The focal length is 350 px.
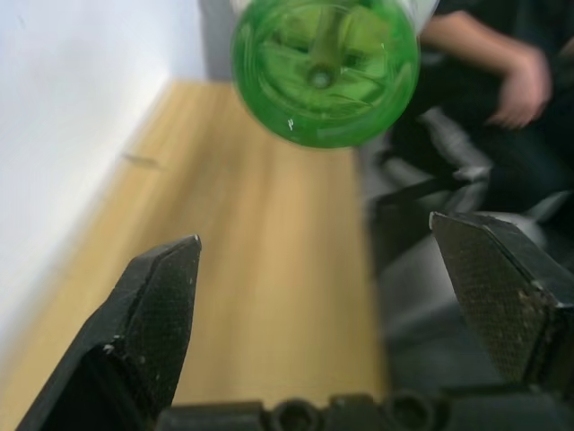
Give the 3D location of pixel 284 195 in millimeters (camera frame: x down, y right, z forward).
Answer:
(-20, -4, 397)

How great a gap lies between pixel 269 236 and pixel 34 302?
0.209m

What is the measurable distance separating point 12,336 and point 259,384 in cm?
19.5

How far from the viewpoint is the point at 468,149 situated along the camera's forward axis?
2.784 ft

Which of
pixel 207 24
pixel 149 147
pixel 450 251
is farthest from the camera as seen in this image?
pixel 207 24

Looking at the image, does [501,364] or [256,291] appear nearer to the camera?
[501,364]

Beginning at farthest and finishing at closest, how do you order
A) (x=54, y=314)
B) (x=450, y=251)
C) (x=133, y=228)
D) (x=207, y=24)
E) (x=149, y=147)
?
(x=207, y=24), (x=149, y=147), (x=133, y=228), (x=54, y=314), (x=450, y=251)

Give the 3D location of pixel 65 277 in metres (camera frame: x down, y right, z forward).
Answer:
(0.056, -0.193, 0.302)

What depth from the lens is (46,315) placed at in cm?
27.9

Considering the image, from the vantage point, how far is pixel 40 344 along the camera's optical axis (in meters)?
0.263

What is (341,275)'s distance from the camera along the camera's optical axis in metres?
0.327

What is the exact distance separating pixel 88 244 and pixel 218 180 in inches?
5.87

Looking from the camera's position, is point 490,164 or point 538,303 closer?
point 538,303

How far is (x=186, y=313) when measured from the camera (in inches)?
3.36

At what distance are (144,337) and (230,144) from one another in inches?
16.15

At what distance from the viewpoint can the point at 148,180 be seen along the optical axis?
39.5cm

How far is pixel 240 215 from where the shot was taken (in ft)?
1.217

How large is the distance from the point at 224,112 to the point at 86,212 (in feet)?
0.771

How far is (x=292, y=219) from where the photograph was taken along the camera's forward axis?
37.1 centimetres

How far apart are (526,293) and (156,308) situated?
2.80 inches

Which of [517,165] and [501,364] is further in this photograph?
[517,165]

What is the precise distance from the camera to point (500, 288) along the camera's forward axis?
71 mm

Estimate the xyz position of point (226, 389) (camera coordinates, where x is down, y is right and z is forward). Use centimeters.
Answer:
(12.7, -4.4, 25.1)
